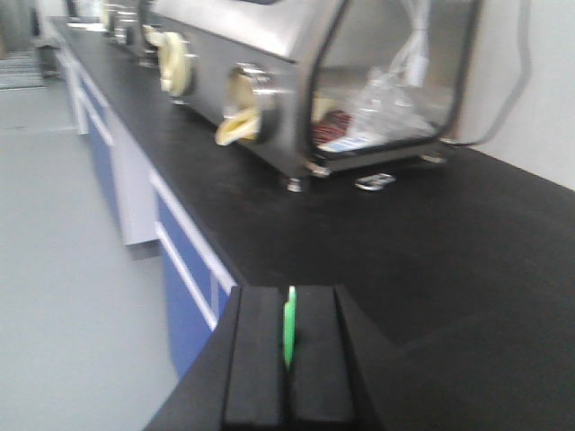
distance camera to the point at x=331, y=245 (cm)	66
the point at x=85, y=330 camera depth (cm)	148
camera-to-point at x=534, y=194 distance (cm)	87
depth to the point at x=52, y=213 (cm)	215
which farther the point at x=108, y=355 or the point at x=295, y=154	point at x=108, y=355
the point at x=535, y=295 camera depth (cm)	58
